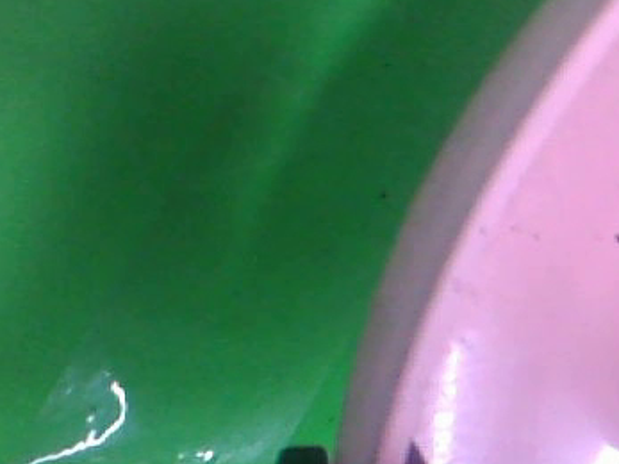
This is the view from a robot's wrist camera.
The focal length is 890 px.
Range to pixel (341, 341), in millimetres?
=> The distance between the lens and pixel (341, 341) is 217 millimetres.
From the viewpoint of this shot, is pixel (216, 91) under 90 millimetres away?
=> No.
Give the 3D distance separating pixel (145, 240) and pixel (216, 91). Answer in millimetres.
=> The actual distance between pixel (145, 240) and pixel (216, 91) is close to 35 millimetres.
